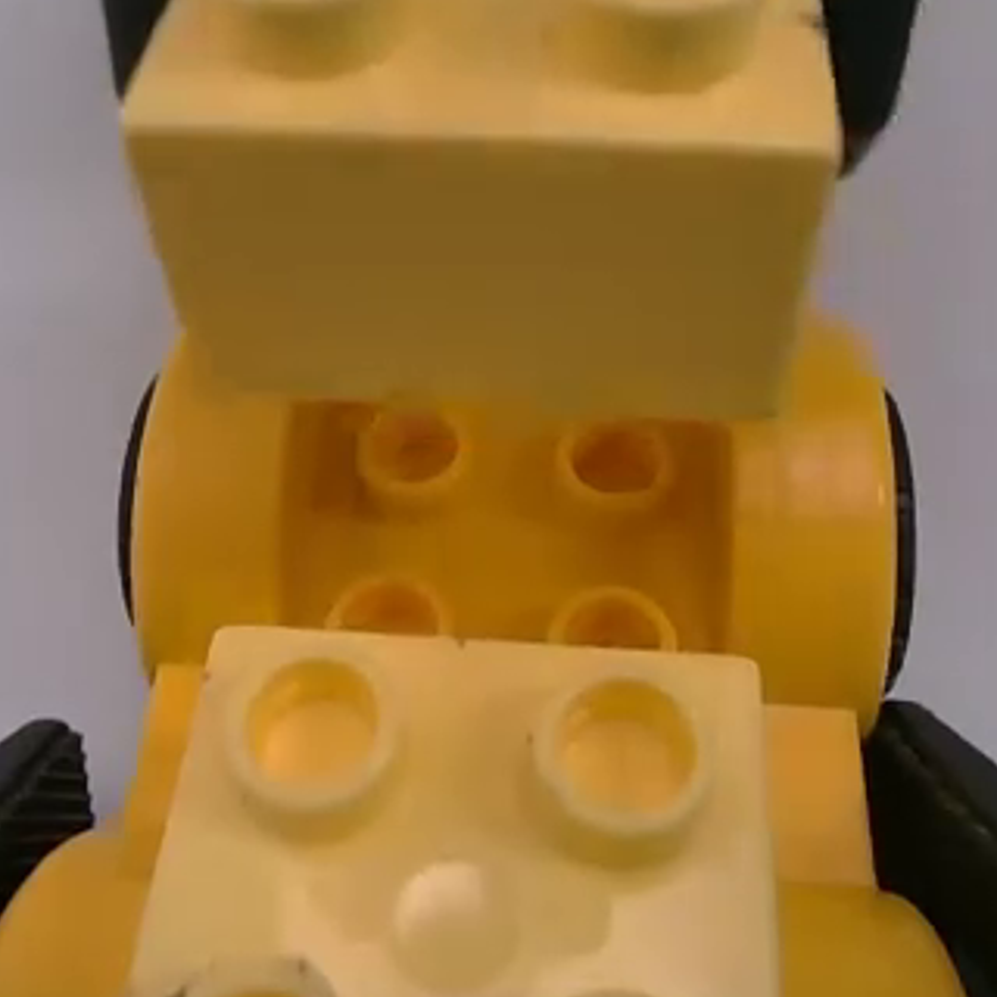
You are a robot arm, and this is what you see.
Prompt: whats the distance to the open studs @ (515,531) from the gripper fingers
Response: 2.1 cm.

